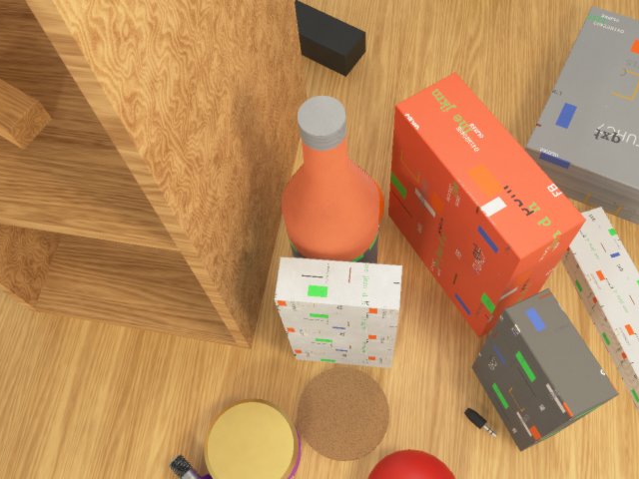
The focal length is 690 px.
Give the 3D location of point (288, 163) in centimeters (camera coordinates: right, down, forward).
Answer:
(-3.4, -8.1, 72.9)

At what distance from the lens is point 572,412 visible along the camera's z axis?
0.467m

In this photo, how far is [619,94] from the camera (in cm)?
70.2

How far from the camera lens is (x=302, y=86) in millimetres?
744

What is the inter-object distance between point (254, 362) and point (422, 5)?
0.482 m

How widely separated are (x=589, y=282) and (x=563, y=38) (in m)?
0.320

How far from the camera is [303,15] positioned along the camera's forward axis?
803 millimetres

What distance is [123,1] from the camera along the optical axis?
302 millimetres

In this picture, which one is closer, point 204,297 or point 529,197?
point 529,197

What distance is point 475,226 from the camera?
53.1 centimetres

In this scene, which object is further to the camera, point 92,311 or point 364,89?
point 364,89

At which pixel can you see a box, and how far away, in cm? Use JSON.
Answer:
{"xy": [628, 317], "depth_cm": 63.4}

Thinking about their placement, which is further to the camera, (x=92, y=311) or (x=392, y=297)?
(x=92, y=311)

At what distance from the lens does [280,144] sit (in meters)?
0.675

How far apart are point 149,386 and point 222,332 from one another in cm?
8.8

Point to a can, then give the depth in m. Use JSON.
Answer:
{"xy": [252, 442], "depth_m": 0.606}

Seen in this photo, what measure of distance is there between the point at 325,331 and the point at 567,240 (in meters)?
0.203

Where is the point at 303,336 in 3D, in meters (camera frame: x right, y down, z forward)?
(-0.014, 0.084, 0.594)

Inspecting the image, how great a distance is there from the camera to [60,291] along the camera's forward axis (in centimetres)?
70.3
